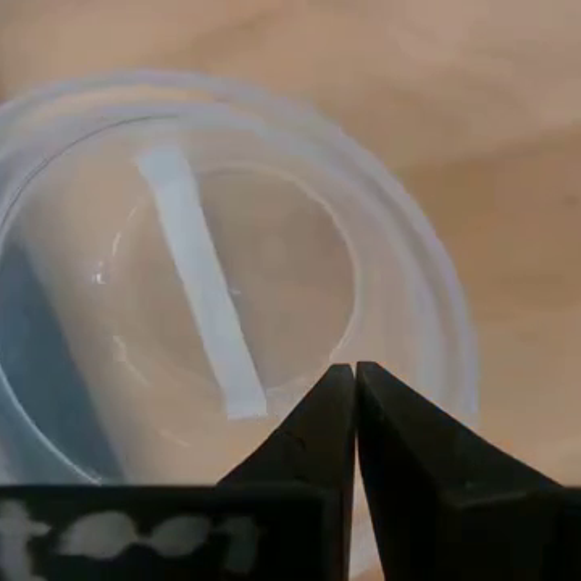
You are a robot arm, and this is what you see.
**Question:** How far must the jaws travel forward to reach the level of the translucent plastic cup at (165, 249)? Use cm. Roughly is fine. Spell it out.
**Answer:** five centimetres

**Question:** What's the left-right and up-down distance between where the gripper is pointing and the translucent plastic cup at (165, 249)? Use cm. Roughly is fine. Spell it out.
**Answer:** five centimetres left; two centimetres up

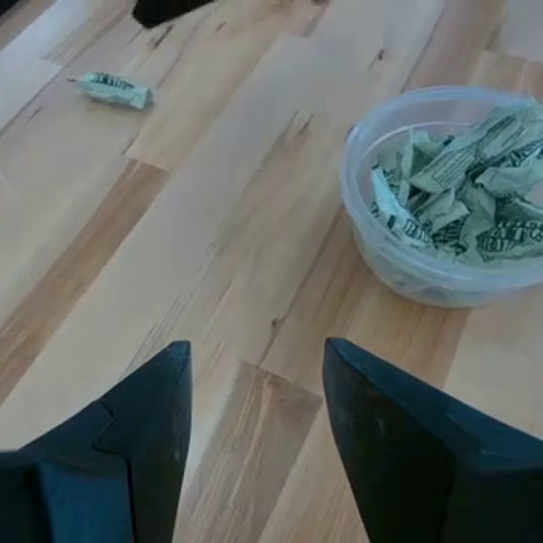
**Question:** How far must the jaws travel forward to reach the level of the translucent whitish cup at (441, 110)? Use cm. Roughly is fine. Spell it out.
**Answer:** fifteen centimetres

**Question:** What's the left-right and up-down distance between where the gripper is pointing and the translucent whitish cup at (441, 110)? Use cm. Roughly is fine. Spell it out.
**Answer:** ten centimetres right; five centimetres up

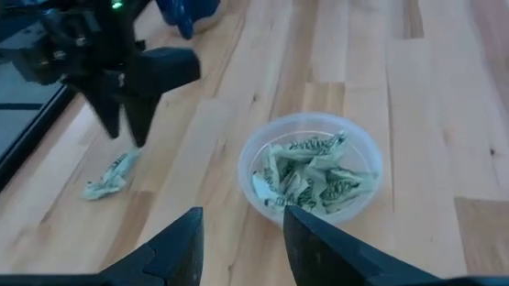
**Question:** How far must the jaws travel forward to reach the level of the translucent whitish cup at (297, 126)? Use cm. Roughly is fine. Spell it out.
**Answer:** sixteen centimetres

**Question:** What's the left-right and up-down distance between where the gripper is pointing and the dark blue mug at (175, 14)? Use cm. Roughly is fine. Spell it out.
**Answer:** seven centimetres left; twelve centimetres up

